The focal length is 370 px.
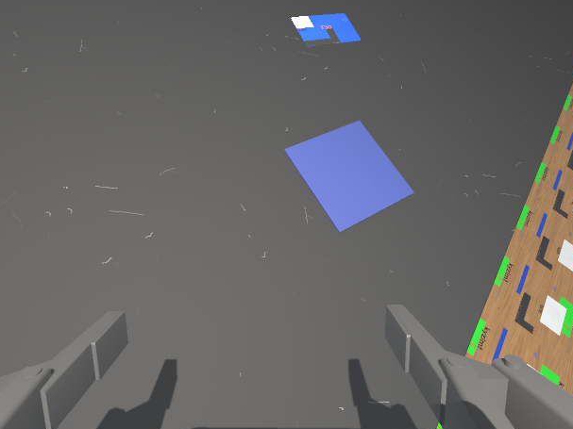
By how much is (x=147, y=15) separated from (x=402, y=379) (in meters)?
0.48

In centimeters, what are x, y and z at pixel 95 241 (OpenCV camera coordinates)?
(-16.2, 2.3, 31.4)

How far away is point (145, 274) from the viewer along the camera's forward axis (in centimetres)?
31.1

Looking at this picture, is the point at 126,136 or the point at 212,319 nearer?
the point at 212,319

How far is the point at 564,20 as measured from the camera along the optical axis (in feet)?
2.19

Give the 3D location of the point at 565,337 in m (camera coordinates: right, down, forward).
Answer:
(0.975, 0.428, 1.288)

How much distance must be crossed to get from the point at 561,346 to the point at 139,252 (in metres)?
1.49

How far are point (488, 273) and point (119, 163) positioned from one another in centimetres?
39.1

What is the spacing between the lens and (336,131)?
426 millimetres

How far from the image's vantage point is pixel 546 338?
4.161ft

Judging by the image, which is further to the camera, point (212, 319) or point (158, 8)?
point (158, 8)

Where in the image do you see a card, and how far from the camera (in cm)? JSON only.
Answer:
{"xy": [325, 29], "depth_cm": 50.2}

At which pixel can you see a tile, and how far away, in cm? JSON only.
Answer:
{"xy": [348, 174], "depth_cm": 40.3}

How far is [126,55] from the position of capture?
40.8 cm

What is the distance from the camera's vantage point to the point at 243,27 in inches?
18.45

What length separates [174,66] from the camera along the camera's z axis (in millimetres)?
416

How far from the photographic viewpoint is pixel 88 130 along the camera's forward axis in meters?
0.36

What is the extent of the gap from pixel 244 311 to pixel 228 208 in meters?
0.10

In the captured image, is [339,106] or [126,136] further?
[339,106]
